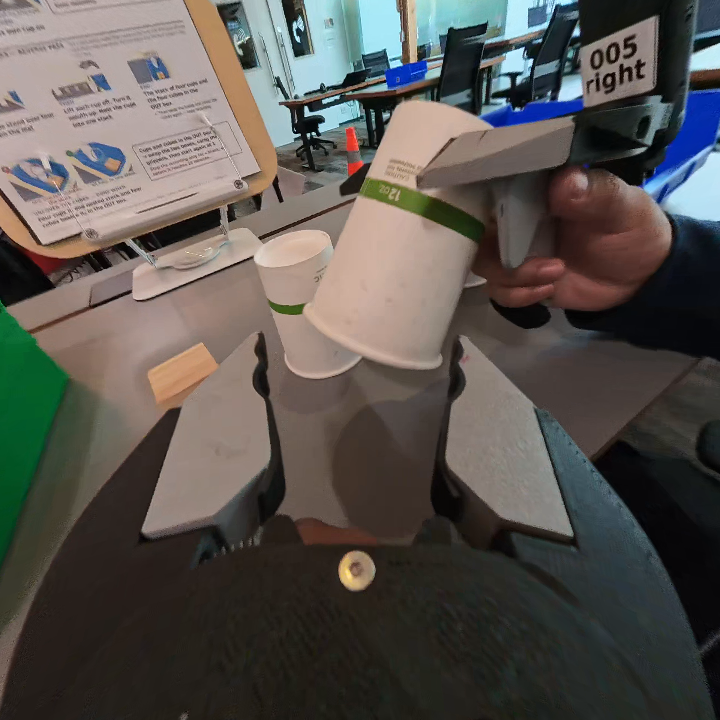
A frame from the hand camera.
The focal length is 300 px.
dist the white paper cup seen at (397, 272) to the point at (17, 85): 49.9 cm.
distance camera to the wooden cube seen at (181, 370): 25.2 cm.
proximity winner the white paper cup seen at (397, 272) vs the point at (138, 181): The white paper cup seen at (397, 272).
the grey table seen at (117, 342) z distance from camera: 40.0 cm.
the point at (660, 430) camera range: 95.3 cm.
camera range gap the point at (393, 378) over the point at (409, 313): 12.9 cm.
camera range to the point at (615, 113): 11.7 cm.
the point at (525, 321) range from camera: 21.5 cm.
